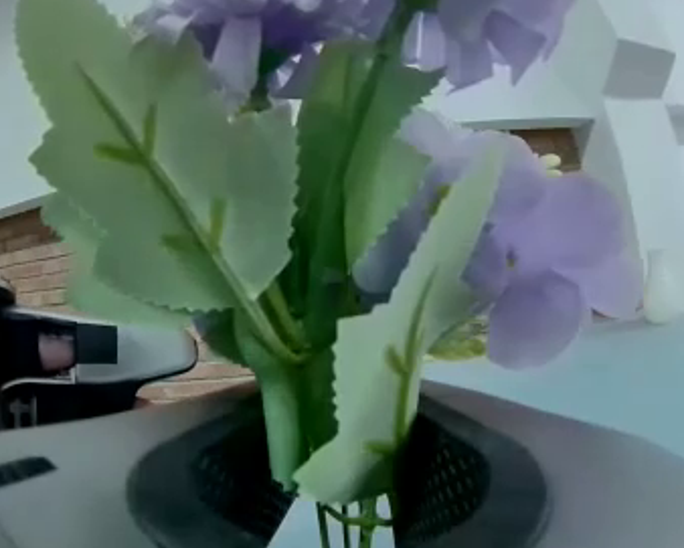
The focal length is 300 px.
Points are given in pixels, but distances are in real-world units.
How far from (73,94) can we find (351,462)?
0.11 meters

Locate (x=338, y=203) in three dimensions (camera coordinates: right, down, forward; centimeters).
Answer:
(-0.1, -1.7, 7.2)

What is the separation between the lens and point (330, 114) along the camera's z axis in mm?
66

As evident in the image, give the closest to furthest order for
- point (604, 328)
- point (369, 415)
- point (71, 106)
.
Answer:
point (71, 106)
point (369, 415)
point (604, 328)

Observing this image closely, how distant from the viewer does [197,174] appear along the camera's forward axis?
5.9 cm

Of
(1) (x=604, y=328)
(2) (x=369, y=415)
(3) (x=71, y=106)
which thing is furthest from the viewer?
(1) (x=604, y=328)

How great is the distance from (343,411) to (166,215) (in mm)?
60

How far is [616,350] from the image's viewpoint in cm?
59.2

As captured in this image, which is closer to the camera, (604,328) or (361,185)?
(361,185)

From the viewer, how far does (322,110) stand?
6.6 cm

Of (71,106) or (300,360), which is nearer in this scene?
(71,106)

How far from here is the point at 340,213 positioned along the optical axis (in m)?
0.07

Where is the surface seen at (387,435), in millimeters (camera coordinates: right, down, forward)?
(12, 43, 78)

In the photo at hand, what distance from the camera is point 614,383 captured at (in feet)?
1.57

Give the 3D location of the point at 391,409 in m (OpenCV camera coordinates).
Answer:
(0.012, 0.035, 0.076)

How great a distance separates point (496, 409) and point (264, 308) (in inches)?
2.79

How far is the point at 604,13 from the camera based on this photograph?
59.8cm

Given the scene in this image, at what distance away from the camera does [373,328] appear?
0.226 ft

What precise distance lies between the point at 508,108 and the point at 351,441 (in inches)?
41.92

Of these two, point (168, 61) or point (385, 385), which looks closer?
point (168, 61)

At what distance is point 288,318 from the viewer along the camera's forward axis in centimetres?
7.8

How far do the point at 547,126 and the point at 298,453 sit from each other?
1.27 metres

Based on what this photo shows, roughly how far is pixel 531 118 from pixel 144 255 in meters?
1.12
